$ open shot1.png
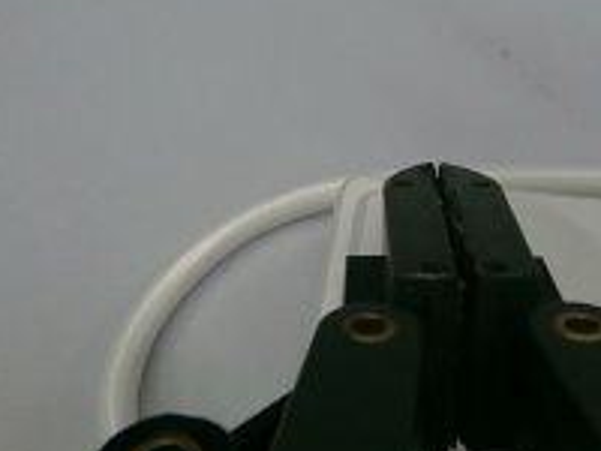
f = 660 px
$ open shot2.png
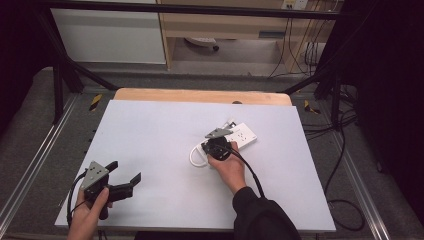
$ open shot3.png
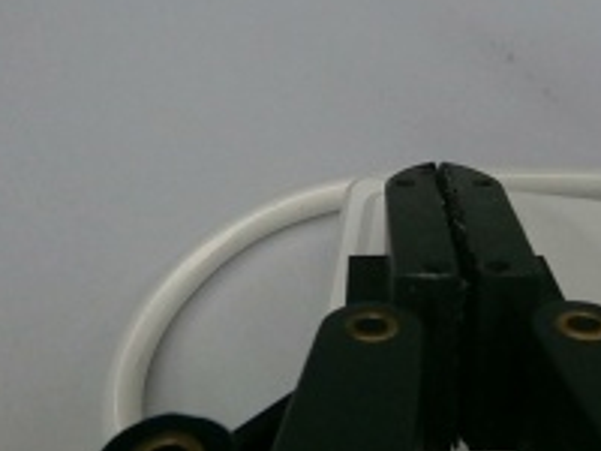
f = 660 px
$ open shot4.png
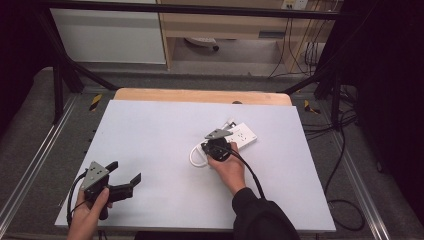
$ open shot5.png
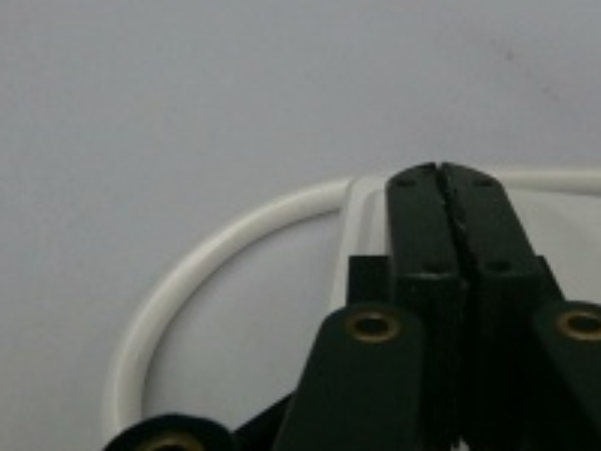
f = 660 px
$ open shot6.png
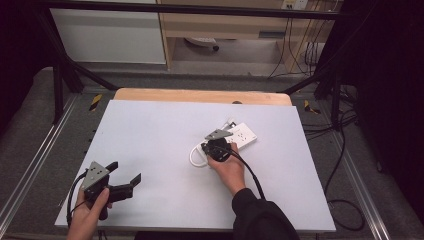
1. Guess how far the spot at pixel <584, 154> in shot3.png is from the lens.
~15.0 centimeters.
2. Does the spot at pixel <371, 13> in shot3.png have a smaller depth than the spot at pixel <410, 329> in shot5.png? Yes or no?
No.
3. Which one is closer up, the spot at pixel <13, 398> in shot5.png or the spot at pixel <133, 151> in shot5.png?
The spot at pixel <13, 398> in shot5.png.
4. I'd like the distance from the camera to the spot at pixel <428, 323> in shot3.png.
~7.6 centimeters.
